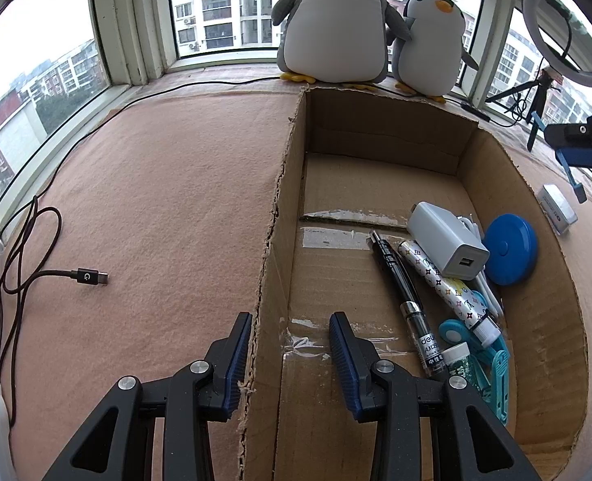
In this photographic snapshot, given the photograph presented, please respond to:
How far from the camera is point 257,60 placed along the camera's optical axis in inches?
15.92

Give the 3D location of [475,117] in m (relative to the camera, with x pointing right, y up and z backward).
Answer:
(0.355, 0.248, -0.357)

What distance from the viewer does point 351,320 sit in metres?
0.13

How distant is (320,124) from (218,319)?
16.6cm

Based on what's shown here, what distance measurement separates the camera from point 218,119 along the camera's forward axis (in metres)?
0.26

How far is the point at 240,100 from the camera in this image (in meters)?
0.29

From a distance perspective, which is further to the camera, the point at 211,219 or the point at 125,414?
the point at 211,219

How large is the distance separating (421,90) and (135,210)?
0.47m

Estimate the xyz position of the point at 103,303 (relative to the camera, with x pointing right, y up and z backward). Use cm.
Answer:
(-13.0, -4.1, -12.9)

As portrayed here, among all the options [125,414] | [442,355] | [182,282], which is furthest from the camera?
[182,282]

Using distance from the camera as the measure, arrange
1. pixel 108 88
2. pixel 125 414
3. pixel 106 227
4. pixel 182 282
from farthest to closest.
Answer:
pixel 108 88
pixel 106 227
pixel 182 282
pixel 125 414

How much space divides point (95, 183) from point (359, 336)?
28.0cm

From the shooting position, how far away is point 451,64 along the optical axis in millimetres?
290

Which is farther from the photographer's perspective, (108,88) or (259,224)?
(108,88)

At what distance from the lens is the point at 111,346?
0.372 feet

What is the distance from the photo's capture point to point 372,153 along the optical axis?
0.676ft

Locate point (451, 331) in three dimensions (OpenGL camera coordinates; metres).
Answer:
(0.085, -0.049, -0.111)

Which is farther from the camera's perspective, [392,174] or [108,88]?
[108,88]

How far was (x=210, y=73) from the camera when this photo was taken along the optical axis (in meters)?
0.39

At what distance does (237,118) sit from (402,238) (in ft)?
0.73

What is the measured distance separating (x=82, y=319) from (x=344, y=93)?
256mm

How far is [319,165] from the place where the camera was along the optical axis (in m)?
0.20

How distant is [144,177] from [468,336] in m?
0.27
